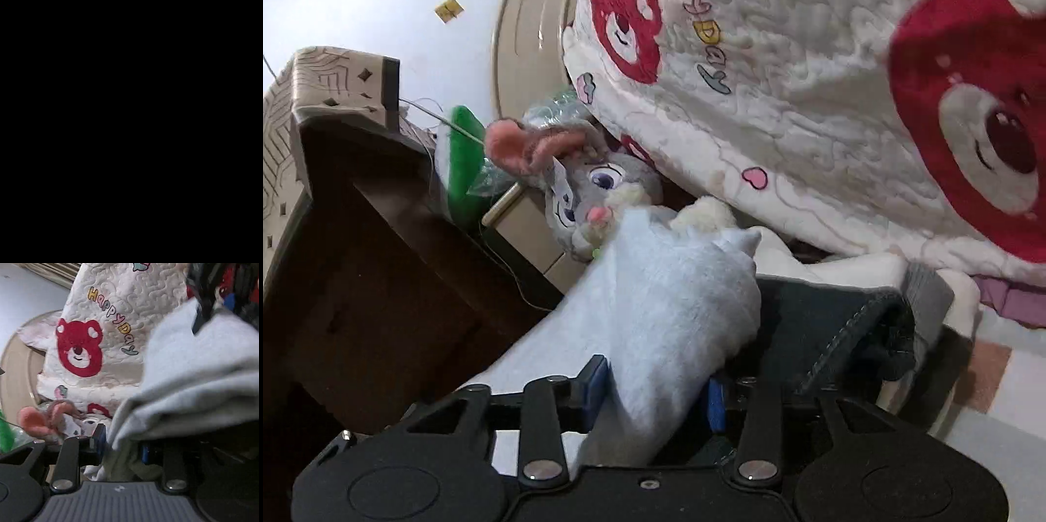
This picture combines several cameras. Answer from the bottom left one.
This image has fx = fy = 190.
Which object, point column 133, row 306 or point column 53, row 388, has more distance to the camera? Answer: point column 53, row 388
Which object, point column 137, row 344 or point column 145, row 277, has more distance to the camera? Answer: point column 137, row 344
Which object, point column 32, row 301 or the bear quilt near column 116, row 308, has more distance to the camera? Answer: point column 32, row 301
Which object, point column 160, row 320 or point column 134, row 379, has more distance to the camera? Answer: point column 134, row 379
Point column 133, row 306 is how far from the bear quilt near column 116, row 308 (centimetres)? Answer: 5.1 cm
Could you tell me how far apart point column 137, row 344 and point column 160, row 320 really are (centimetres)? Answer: 10.3 cm
